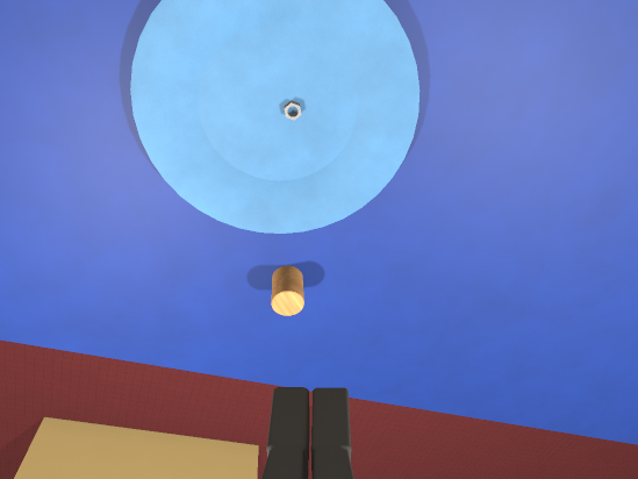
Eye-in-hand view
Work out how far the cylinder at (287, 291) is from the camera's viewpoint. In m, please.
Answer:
About 0.434 meters from the camera.
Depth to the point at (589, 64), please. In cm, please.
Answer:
Somewhere near 37.4 centimeters.
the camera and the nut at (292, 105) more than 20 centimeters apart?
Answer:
Yes.
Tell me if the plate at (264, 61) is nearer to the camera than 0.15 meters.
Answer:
No.
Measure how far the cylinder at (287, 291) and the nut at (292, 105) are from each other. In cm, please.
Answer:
I get 17.1 centimeters.
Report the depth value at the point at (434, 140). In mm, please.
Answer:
About 402 millimeters.
